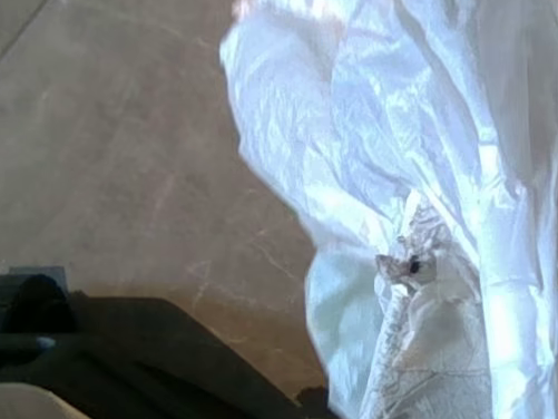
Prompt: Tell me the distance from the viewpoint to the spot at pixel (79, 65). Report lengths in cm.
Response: 72.4 cm

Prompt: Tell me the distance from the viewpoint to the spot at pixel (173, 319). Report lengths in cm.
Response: 76.1 cm

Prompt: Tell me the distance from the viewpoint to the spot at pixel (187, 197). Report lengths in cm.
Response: 73.3 cm

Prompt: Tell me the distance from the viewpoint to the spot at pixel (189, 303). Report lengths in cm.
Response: 75.4 cm

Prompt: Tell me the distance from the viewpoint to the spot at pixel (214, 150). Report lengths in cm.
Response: 72.0 cm

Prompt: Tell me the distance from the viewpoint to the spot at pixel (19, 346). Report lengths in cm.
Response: 55.3 cm

